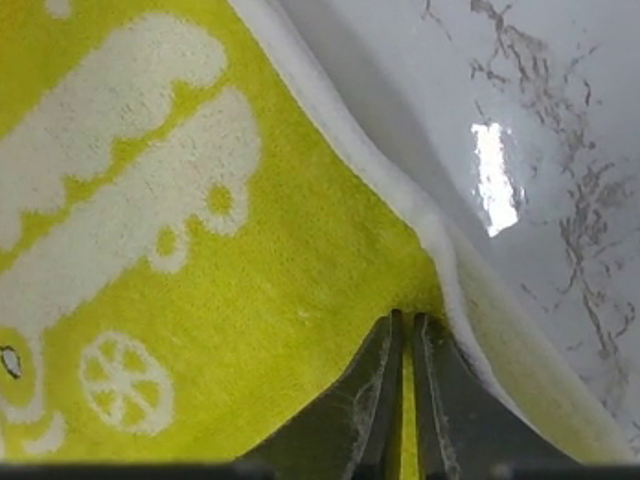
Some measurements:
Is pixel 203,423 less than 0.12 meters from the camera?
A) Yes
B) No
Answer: B
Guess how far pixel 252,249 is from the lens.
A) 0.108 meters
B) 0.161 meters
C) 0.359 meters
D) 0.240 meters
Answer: B
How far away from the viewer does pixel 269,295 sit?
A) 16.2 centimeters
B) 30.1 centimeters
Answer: A
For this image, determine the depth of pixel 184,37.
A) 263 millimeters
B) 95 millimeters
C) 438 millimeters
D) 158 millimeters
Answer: D
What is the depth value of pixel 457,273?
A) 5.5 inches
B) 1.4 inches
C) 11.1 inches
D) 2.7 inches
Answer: A
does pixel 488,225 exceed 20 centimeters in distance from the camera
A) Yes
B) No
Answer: B
